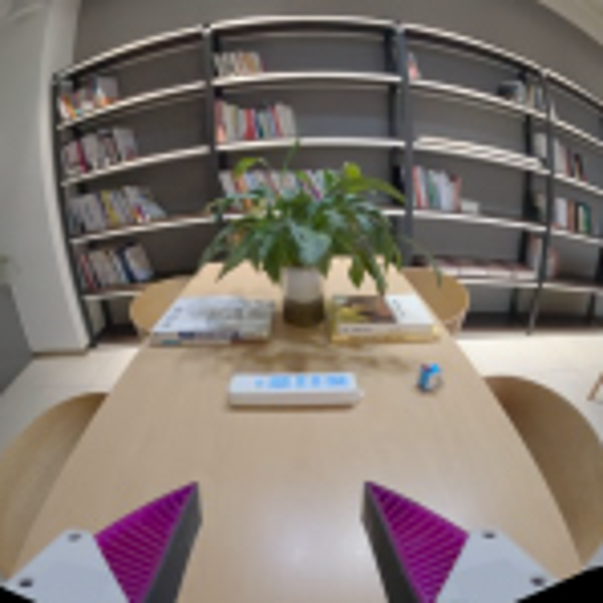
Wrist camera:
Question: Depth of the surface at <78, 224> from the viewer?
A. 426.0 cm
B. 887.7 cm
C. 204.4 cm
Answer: C

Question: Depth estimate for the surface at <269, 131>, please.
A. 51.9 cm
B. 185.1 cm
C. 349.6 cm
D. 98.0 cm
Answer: B

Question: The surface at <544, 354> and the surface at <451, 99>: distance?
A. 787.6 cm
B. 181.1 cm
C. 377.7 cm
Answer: B

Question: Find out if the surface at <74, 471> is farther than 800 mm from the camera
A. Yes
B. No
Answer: B

